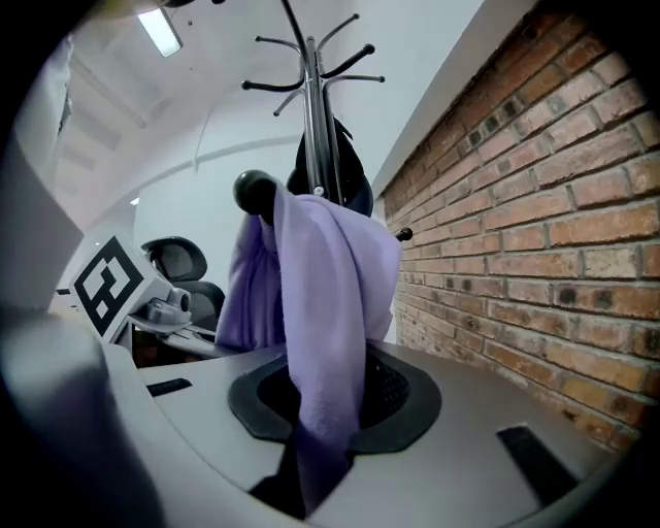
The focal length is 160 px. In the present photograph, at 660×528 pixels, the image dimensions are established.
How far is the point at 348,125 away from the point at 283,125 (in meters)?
0.601

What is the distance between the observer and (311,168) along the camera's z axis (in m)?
0.189

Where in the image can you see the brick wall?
[536,248]

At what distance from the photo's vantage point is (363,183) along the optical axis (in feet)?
0.758

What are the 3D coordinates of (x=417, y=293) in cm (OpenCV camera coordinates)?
(39.8, 14.7, 68.4)

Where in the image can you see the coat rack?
(314, 113)

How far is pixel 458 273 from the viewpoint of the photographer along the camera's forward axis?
1.395 ft

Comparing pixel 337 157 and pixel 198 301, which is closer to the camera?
pixel 337 157

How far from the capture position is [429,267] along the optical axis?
0.580 metres

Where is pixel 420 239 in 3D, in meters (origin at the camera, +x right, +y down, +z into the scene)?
(0.379, -0.100, 0.628)

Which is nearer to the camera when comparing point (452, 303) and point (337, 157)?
point (337, 157)

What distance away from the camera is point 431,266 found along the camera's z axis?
1.857 ft

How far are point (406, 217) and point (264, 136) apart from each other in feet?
4.506

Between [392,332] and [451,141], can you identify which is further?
[392,332]

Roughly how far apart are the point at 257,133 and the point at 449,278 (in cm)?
175.2

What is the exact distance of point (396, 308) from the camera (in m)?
0.914

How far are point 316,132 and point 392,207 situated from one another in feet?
2.553

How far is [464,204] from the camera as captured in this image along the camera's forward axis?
36.8cm

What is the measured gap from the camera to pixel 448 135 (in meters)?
0.349
